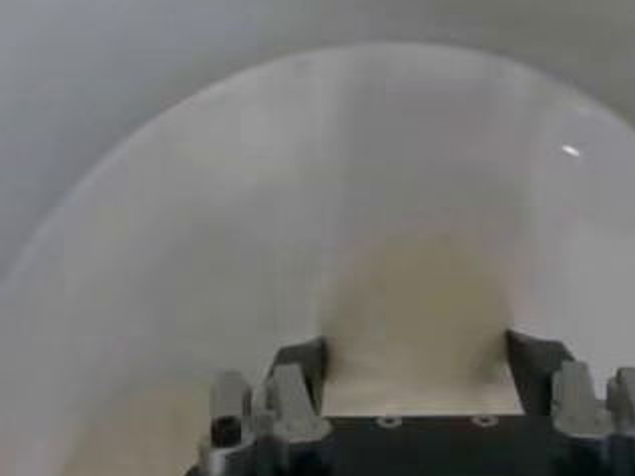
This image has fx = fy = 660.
Taking depth into account, what's the distance between pixel (x=248, y=282) and the plate at (x=127, y=256) (millimetres)? Answer in a sentence. My estimate is 43 millimeters.
For this image, determine the depth of the plate at (x=127, y=256). I need it in millimetres. Tell me briefly. Roughly 236 millimeters.
What distance separates pixel (x=270, y=276) from the camera (millimetres)? Tell me briefly. 251 millimeters.
